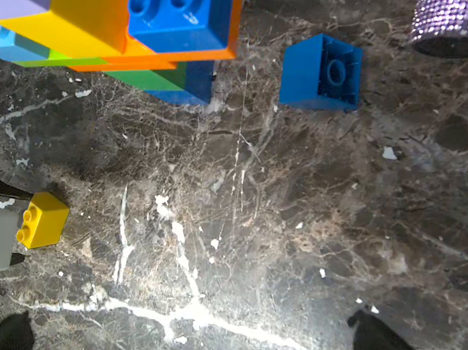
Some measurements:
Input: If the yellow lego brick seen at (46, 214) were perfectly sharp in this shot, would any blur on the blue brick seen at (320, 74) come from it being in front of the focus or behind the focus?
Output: in front of the focus
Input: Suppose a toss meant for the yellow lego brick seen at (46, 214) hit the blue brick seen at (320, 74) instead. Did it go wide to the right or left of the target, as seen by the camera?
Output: right
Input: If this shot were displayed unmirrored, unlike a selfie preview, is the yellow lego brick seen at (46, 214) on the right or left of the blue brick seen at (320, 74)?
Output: left
